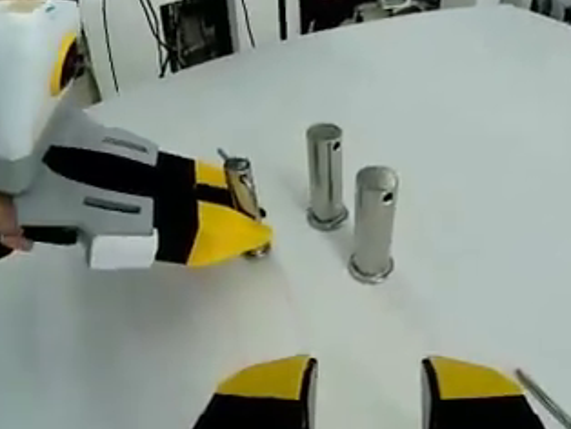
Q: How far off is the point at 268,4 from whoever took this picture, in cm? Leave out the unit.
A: 179.7
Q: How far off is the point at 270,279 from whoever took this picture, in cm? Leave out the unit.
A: 21.6
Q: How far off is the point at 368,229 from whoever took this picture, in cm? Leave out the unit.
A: 18.3
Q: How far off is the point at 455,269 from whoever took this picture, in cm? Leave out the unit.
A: 20.4
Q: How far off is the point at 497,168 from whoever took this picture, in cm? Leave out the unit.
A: 26.9
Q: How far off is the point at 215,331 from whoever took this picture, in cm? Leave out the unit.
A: 19.3
